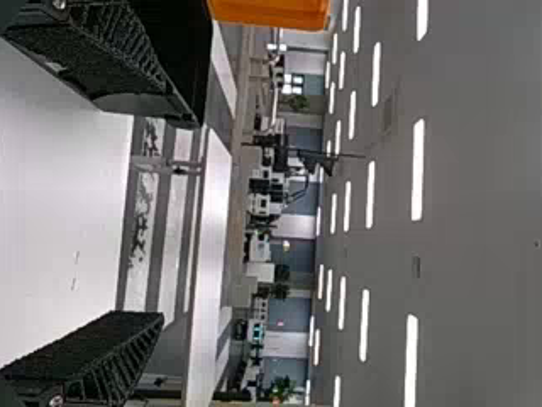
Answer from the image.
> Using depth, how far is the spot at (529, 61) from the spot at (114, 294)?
Estimated: 305.0 cm.
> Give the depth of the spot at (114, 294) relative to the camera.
Estimated at 65.6 cm.
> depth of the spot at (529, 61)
Around 248.0 cm.
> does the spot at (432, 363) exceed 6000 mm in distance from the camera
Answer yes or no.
No.
